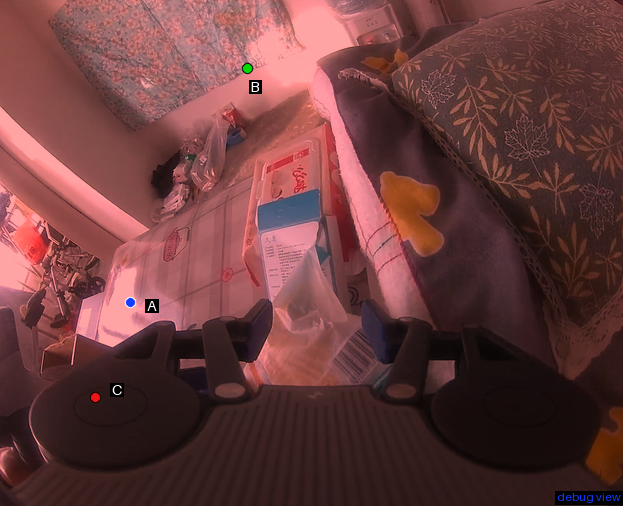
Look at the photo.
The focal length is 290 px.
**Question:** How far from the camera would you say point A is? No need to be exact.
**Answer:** ~0.43 meters

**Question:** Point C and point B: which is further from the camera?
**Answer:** point B

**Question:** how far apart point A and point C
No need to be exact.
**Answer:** ~0.48 meters

